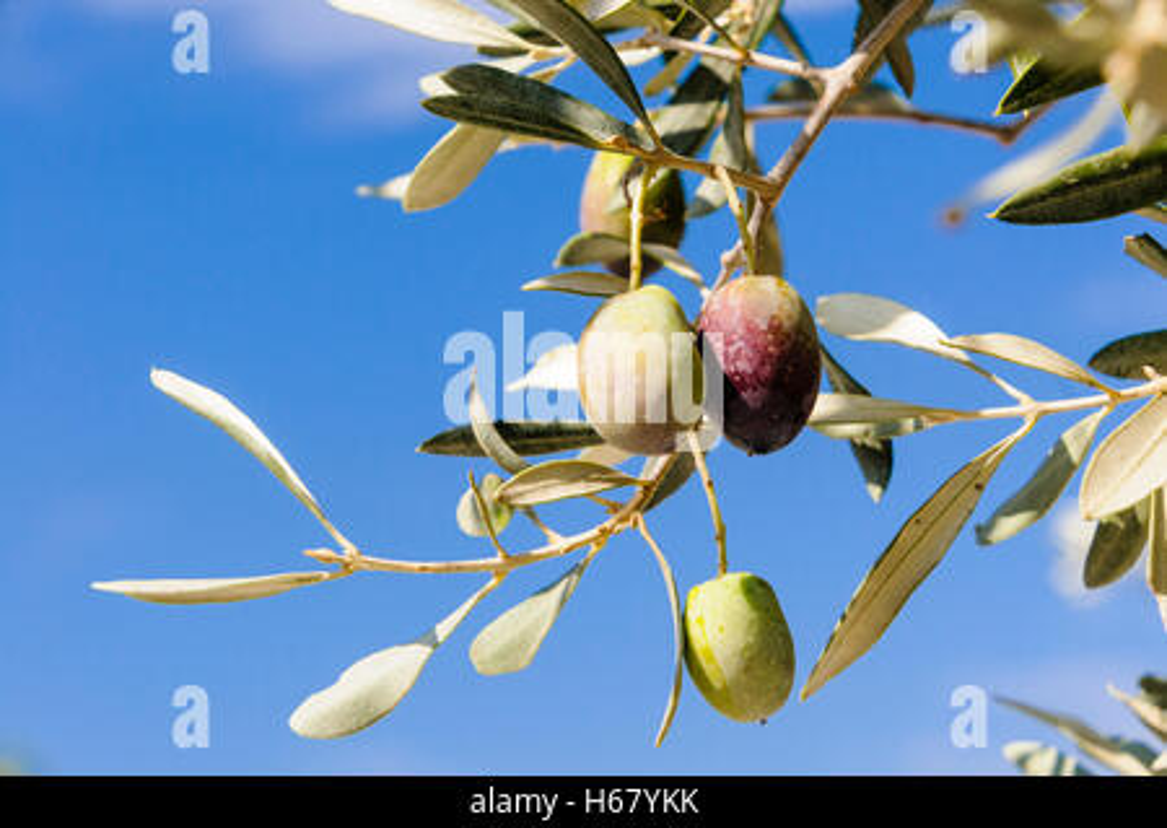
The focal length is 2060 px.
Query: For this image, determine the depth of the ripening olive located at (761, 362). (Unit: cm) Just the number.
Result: 26.7
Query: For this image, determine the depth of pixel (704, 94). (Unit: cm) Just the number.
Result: 36.1
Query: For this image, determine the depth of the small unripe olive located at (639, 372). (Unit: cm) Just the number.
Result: 26.6
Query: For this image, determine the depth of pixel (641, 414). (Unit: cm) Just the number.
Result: 26.6
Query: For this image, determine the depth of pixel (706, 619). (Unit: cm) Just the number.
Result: 28.4
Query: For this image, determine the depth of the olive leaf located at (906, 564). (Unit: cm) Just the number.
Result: 30.3
